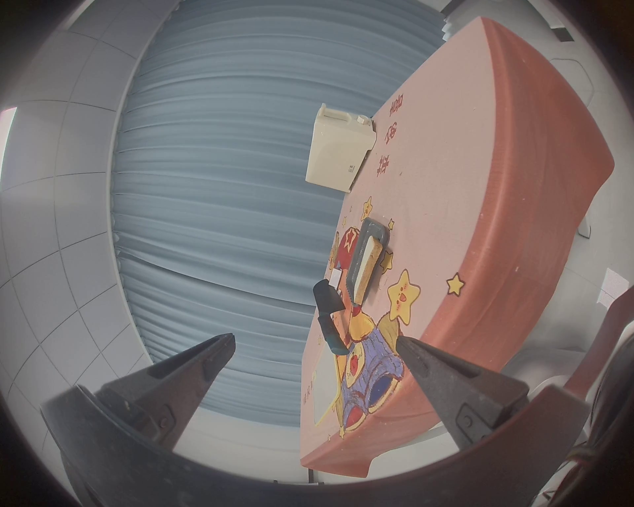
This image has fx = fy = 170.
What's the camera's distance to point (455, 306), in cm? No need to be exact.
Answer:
12 cm, roughly.
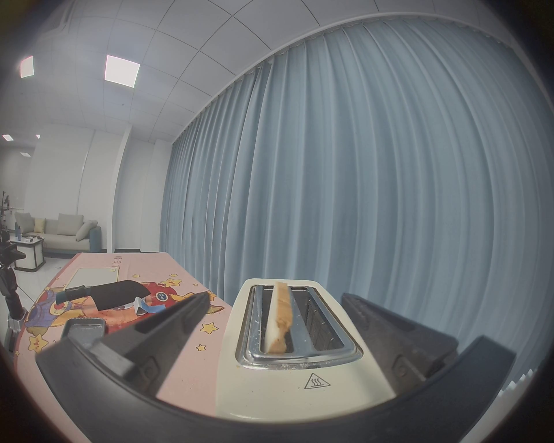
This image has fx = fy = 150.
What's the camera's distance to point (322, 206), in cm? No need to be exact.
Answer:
75 cm, roughly.
